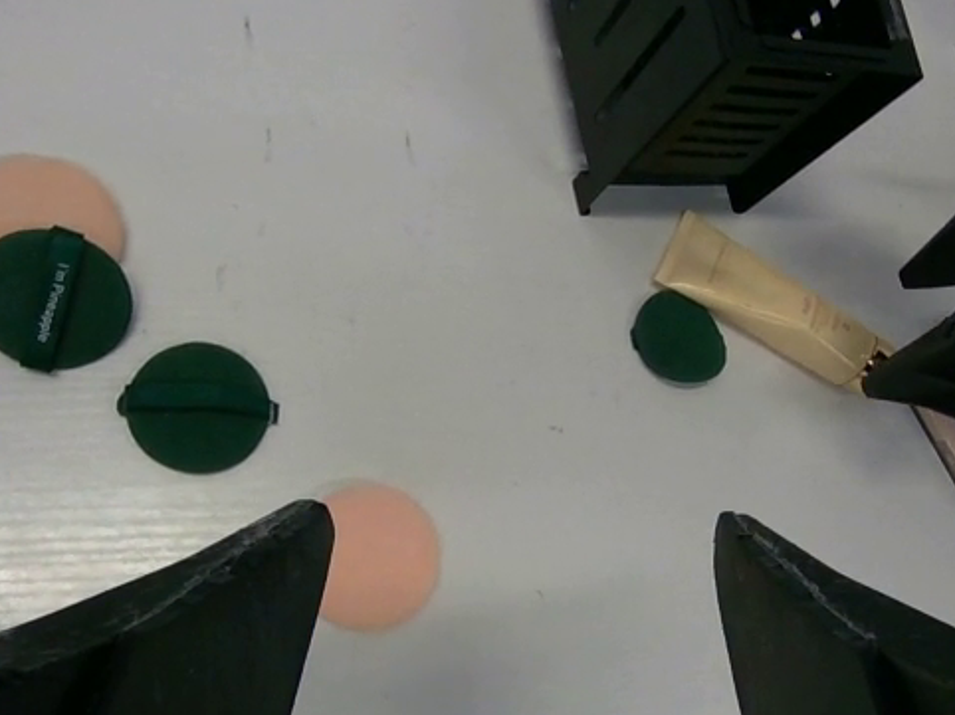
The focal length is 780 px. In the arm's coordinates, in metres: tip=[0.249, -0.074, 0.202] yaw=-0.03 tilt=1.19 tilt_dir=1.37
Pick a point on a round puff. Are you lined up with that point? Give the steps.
Round puff: pixel (379, 553)
Going straight down, the gripper lands at: (353, 591)
Offset right in the picture ~ 0.010 m
Offset up in the picture ~ 0.016 m
Picture right, in the arm's axes = (cos(yaw), sin(yaw)) = (cos(-0.03), sin(-0.03)) = (1.000, -0.030)
Picture up, in the arm's axes = (-sin(yaw), cos(yaw)) = (0.030, 1.000)
Move = offset right * picture right + offset up * picture up = 0.010 * (1.000, -0.030) + 0.016 * (0.030, 1.000) = (0.010, 0.016) m
New position = tip + move = (0.249, -0.074) + (0.010, 0.016) = (0.259, -0.058) m
Distance to move = sqrt(0.010**2 + 0.016**2) = 0.019 m
Lined up (within 0.02 m)? 0.019 < 0.02, so yes
